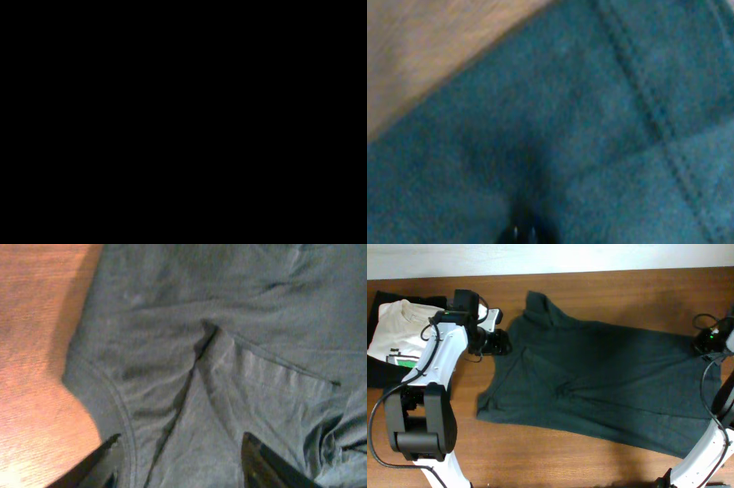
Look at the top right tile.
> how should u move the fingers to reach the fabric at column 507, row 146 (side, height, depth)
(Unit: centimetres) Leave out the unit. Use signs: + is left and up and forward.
[0.5, 2.6, 1.2]
